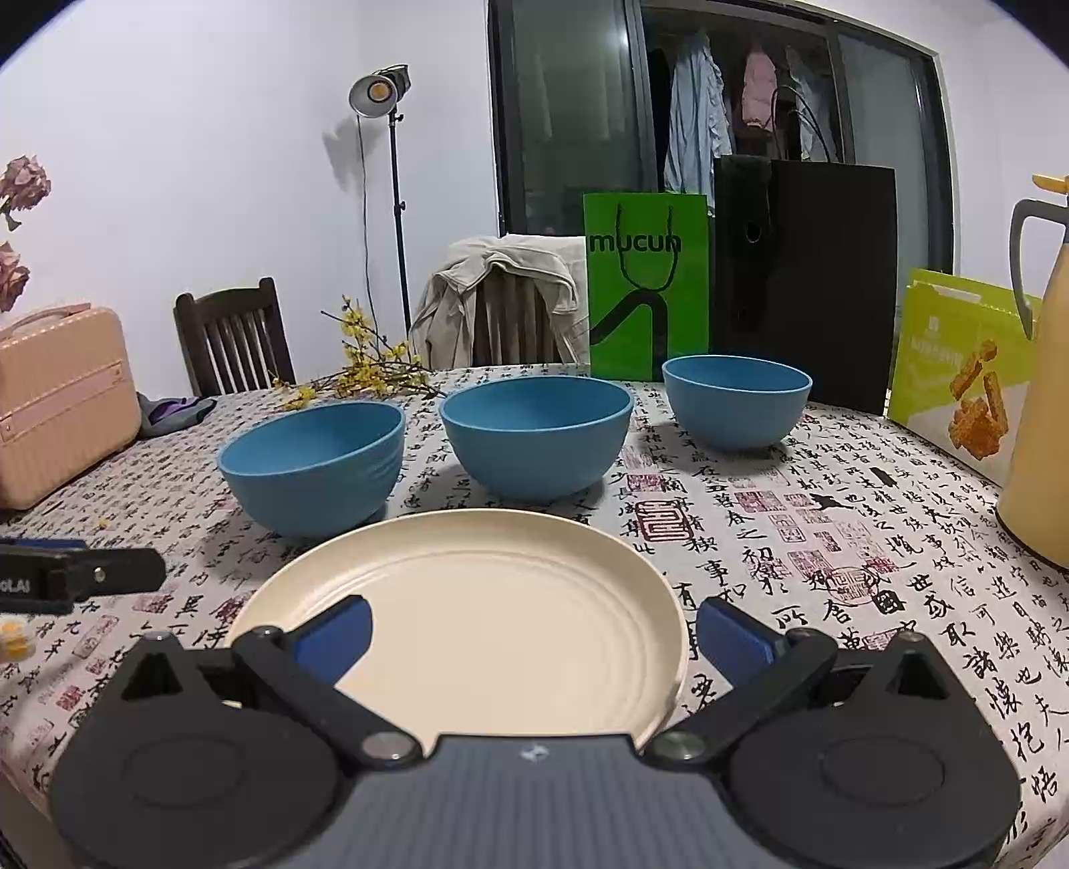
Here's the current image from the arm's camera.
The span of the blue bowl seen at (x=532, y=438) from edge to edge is 12.5 centimetres.
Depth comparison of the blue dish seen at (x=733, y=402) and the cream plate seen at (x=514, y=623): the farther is the blue dish.
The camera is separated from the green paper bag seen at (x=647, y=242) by 61.7 centimetres.
